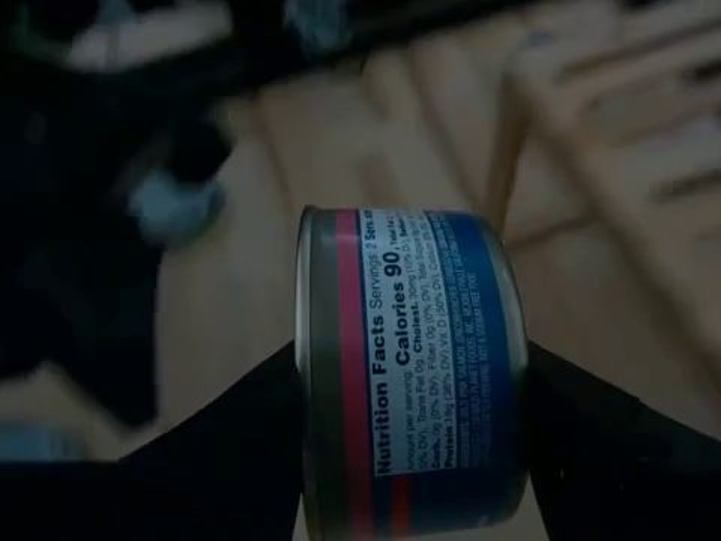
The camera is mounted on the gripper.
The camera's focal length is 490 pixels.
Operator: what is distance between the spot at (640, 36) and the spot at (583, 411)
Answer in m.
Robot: It's about 0.241 metres.
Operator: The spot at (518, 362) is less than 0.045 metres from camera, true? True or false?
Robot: false
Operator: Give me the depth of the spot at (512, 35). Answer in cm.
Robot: Maybe 49.7 centimetres.
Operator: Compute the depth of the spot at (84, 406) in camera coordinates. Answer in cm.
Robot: That's 35.7 centimetres.
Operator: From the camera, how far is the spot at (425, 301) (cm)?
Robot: 9.0 centimetres.
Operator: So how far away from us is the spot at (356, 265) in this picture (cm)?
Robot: 9.3 centimetres from the camera.
